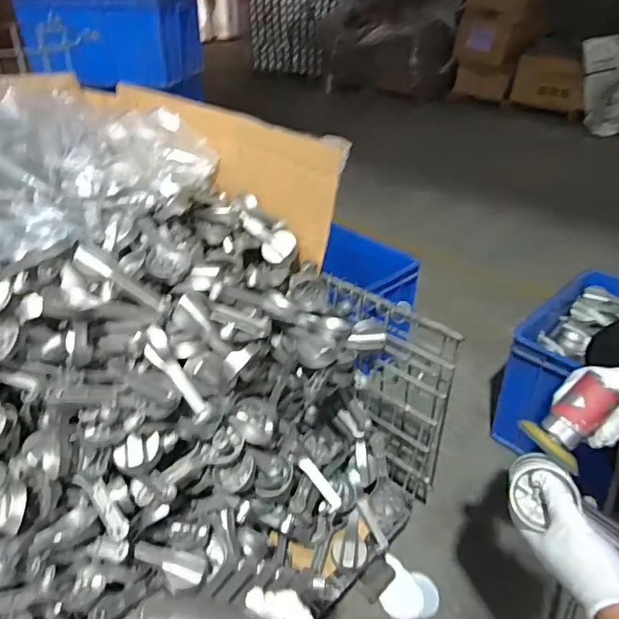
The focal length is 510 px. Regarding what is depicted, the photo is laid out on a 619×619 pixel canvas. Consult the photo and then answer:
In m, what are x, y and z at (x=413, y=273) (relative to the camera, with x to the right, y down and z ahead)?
(0.251, -0.092, 1.236)

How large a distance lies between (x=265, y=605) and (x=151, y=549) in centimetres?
35.7

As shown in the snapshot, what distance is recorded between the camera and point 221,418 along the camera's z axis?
62.5 centimetres

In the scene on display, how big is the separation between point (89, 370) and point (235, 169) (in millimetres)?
463

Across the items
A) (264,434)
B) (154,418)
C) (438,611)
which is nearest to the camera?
(154,418)

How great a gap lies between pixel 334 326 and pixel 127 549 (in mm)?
390

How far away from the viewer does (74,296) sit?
23.40 inches

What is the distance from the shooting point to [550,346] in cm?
105.3

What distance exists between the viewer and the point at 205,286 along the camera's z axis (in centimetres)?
66.3

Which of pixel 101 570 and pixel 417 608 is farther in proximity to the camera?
pixel 417 608

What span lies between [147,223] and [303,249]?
0.253m

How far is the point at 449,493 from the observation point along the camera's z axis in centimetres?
104.6

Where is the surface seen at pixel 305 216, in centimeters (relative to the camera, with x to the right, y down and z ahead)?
(-0.7, -15.1, 80.7)

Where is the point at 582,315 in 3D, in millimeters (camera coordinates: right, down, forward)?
(609, 10, 1163)

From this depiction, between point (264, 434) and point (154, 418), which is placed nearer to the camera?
point (154, 418)

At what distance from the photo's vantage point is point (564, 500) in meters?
0.480

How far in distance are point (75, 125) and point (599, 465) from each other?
3.171 ft

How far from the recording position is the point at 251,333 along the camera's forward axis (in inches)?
26.79

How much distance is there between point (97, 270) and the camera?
0.610 meters

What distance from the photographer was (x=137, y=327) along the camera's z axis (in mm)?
629

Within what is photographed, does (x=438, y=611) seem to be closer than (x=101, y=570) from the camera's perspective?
No

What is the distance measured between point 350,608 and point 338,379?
1.393 ft

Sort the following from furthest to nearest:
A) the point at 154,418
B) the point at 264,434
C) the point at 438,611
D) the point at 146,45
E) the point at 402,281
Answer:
the point at 146,45
the point at 402,281
the point at 438,611
the point at 264,434
the point at 154,418
